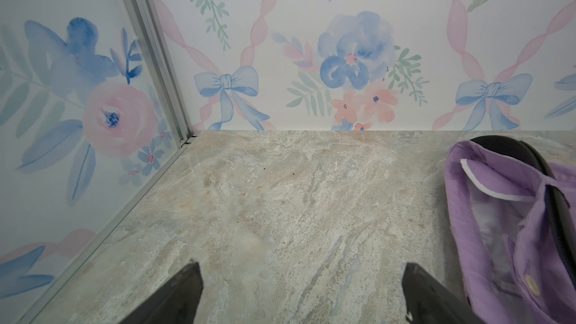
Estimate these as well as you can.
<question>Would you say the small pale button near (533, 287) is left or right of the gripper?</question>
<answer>Right</answer>
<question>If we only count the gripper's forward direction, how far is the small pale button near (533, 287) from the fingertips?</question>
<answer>48 millimetres</answer>
